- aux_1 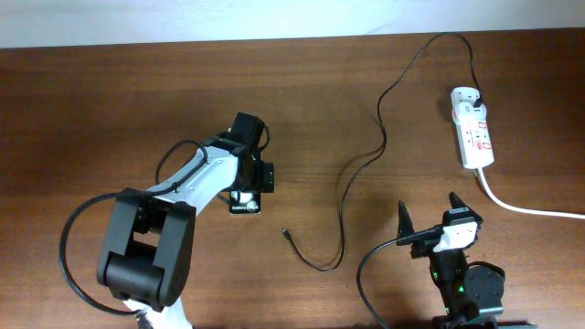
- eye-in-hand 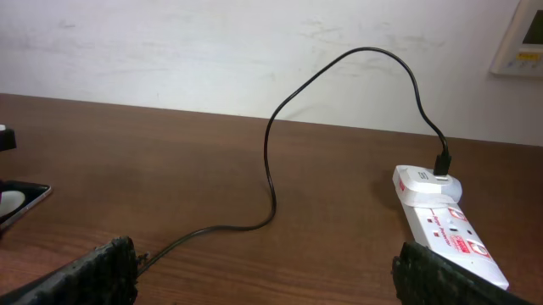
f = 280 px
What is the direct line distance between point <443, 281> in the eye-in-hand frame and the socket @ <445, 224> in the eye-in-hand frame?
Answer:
0.30 m
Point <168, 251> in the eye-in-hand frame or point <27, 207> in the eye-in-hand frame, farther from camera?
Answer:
point <27, 207> in the eye-in-hand frame
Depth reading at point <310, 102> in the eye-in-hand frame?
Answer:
0.60 m
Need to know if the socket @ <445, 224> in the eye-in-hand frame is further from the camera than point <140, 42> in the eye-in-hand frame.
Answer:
no
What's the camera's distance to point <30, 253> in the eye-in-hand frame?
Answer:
0.29 m
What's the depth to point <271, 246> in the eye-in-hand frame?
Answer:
0.31 m
